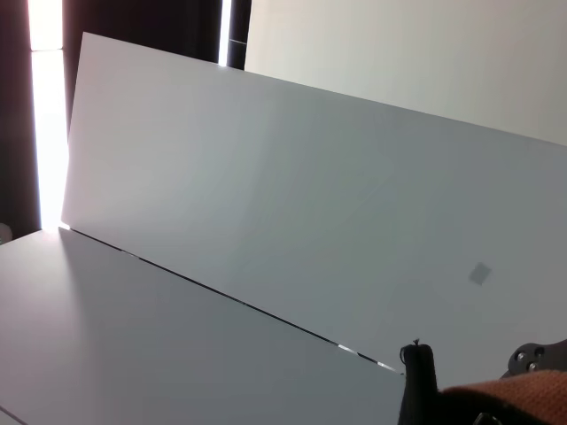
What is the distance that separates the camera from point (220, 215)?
896 millimetres

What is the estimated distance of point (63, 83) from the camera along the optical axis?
2.124 meters

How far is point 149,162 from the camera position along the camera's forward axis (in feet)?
3.057

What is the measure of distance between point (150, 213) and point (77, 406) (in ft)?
1.266

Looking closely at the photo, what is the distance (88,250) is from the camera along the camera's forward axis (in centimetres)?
97.6

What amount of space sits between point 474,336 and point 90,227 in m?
0.692

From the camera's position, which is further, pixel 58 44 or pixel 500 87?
pixel 58 44

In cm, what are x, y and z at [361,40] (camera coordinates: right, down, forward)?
(26.2, -55.2, 171.0)

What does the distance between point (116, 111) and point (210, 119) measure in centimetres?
18.7

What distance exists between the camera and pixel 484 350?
2.492ft

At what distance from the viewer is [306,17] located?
5.824 feet

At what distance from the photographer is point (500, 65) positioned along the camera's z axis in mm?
1522

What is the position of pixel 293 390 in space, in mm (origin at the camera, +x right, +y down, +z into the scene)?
(22, 243, 747)

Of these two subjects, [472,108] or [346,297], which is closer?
[346,297]

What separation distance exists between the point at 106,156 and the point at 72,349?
1.223 feet

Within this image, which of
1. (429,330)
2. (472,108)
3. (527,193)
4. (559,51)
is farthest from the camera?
(472,108)

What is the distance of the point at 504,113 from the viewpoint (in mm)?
1581

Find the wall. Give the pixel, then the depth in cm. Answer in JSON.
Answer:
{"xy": [310, 204], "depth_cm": 82.6}
